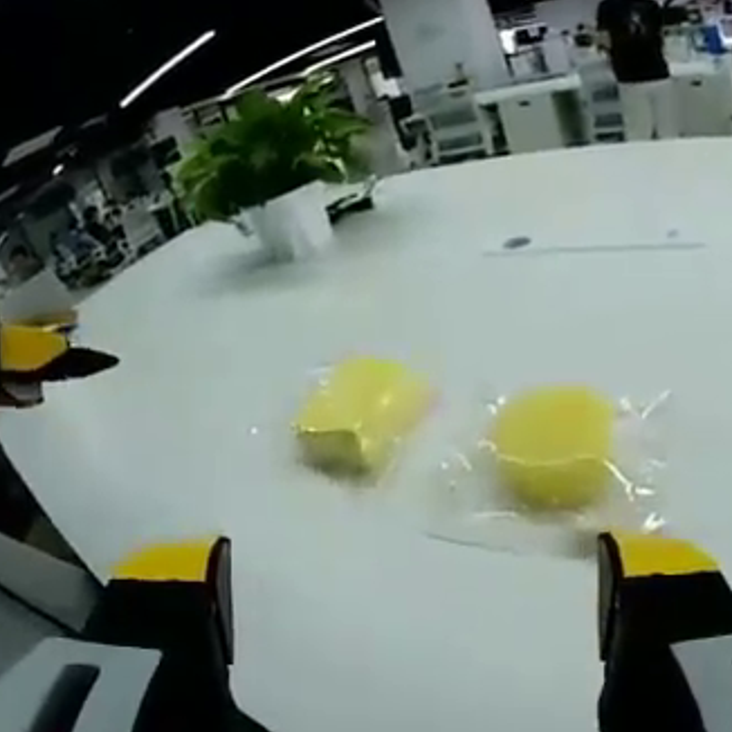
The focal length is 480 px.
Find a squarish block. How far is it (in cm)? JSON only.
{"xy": [360, 416], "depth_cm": 34.8}
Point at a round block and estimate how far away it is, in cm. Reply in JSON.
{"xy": [557, 445], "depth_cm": 26.5}
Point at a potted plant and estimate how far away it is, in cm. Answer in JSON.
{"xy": [277, 162], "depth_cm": 77.9}
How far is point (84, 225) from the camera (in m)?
4.810
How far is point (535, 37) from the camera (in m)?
4.885
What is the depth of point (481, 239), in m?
0.689
